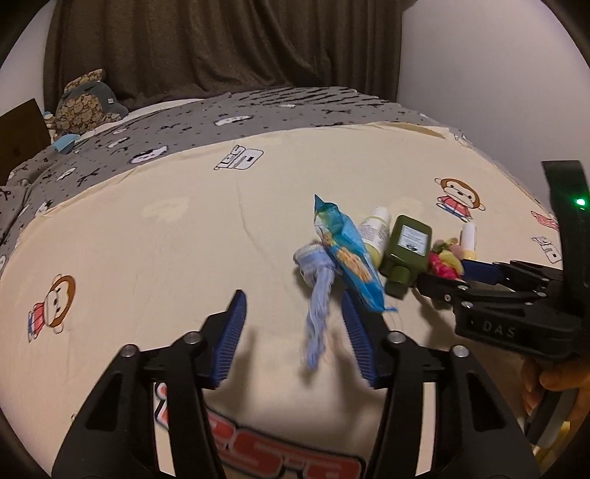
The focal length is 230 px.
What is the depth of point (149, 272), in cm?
18.4
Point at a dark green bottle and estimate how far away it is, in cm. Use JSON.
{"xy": [406, 251], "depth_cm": 17.5}
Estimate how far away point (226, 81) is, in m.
1.037
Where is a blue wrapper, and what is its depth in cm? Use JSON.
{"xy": [341, 238], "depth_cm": 14.7}
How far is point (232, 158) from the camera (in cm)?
33.8
